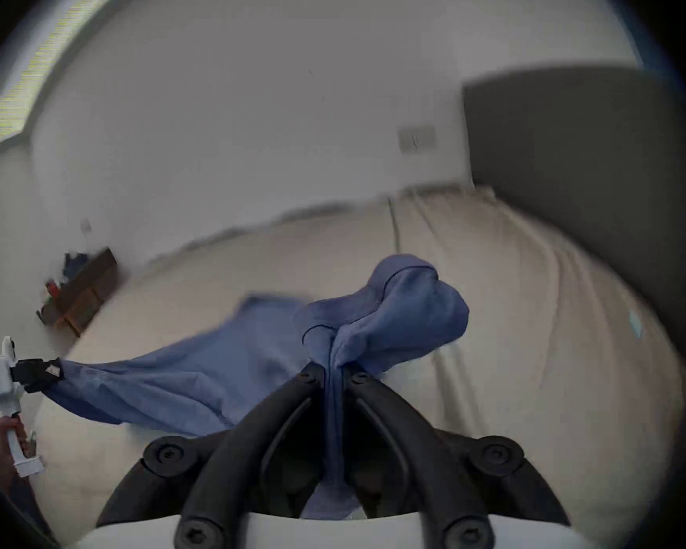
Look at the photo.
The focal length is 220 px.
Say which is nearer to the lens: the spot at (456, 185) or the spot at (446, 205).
spot at (446, 205)

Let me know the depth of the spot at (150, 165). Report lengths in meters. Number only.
0.765

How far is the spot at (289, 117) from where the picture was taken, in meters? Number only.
0.759

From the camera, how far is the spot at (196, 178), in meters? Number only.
0.852

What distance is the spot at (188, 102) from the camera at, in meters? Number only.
0.641

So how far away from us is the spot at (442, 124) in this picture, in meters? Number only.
0.789

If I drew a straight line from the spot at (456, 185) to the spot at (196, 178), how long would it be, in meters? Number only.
1.202

